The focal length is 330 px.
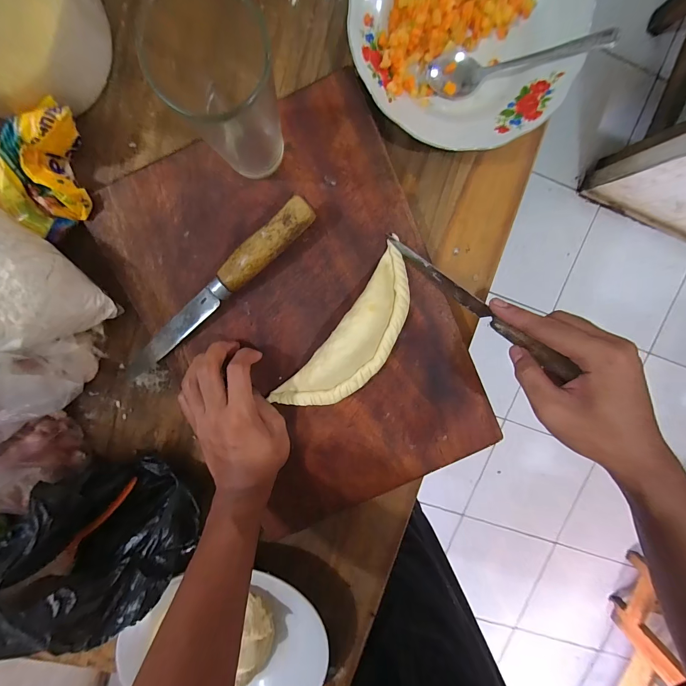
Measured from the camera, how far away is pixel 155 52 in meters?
0.269

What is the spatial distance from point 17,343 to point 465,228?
1.355 feet

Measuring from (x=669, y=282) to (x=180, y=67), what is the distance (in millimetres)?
1468

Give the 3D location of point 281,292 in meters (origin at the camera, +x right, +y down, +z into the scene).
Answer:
(-0.060, -0.050, 0.323)

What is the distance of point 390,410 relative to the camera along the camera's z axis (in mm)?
348

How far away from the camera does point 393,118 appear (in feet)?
0.955

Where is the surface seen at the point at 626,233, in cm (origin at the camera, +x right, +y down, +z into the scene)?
(90.2, -35.0, 104.5)

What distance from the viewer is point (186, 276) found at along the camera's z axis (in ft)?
1.033

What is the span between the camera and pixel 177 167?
0.984 ft

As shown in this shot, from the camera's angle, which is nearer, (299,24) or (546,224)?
(299,24)

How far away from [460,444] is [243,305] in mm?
271

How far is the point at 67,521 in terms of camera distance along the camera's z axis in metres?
0.297

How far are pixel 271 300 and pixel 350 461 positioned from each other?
19.1 cm

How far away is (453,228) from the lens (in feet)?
1.112

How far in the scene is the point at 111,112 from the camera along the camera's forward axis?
302 millimetres

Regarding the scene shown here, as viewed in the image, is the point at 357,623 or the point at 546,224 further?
the point at 546,224

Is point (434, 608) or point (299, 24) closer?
point (299, 24)

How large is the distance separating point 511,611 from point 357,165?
176.5cm

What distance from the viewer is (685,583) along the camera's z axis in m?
0.239

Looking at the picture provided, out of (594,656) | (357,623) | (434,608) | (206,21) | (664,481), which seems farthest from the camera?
(594,656)

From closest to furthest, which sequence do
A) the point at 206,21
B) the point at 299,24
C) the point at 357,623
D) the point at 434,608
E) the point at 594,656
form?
the point at 206,21 → the point at 299,24 → the point at 357,623 → the point at 434,608 → the point at 594,656

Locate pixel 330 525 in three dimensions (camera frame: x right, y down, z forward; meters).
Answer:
(-0.015, 0.210, 0.377)

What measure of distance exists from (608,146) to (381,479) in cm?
125.9
